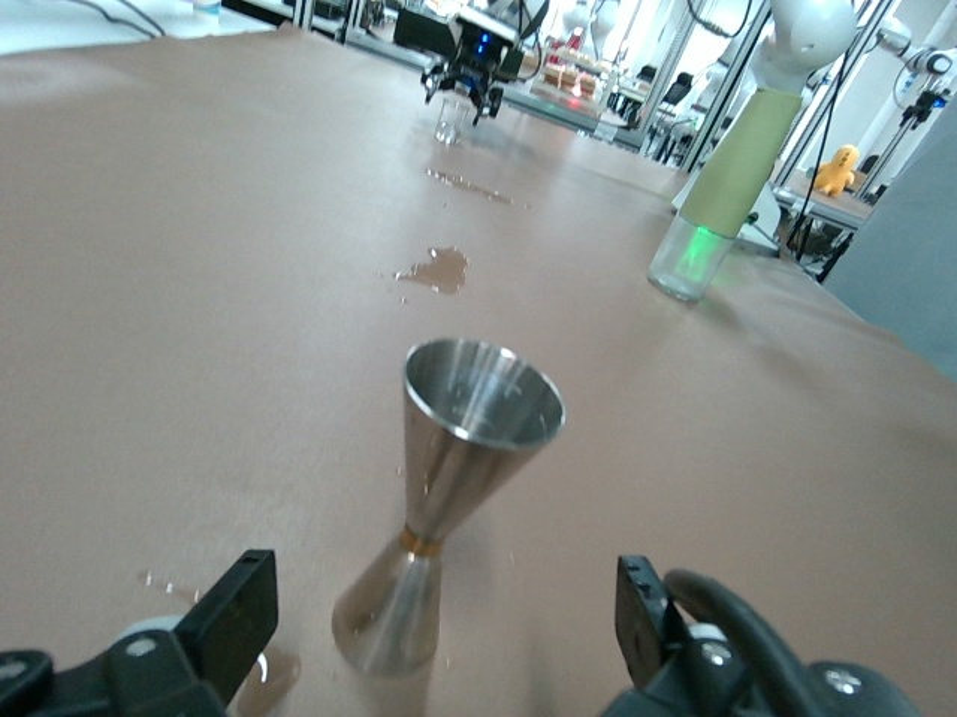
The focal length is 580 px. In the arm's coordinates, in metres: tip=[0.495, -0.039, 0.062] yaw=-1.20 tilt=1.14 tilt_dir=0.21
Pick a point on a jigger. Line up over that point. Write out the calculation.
Jigger: at (446, 504)
Going straight down, the gripper lands at: (392, 711)
Gap right in the picture: about -0.006 m, after correcting for the viewing angle (in raw pixels, the point is right of the landing spot)
Gap up in the picture: about 0.016 m
Picture right, in the arm's axes = (cos(yaw), sin(yaw)) = (cos(-1.20), sin(-1.20)) = (0.362, -0.932)
Picture up, in the arm's axes = (-sin(yaw), cos(yaw)) = (0.932, 0.362)
Move = gap right * picture right + gap up * picture up = -0.006 * (0.362, -0.932) + 0.016 * (0.932, 0.362) = (0.013, 0.011) m
New position = tip + move = (0.495, -0.039) + (0.013, 0.011) = (0.508, -0.028) m
Length of the move = sqrt(0.013^2 + 0.011^2) = 0.017 m
Lined up before moving (within 0.02 m)? 0.017 < 0.02, so yes
